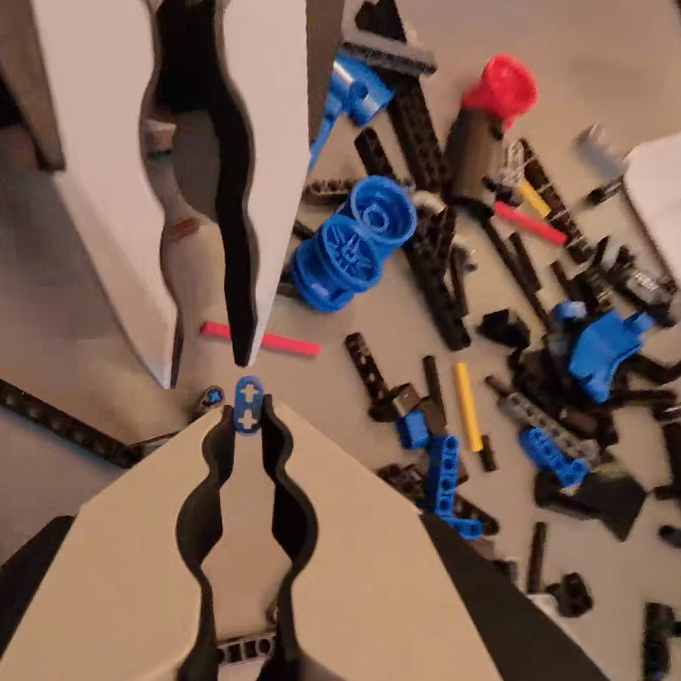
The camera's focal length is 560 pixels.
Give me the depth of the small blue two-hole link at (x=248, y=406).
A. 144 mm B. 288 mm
A.
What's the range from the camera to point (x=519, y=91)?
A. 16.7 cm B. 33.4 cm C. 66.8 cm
B.
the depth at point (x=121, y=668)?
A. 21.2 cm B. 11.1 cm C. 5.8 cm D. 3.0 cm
C.
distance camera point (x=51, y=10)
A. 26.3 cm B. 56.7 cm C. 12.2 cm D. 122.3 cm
C.
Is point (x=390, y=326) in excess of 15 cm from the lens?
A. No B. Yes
B.
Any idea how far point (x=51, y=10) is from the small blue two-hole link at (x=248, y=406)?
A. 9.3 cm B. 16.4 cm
A.
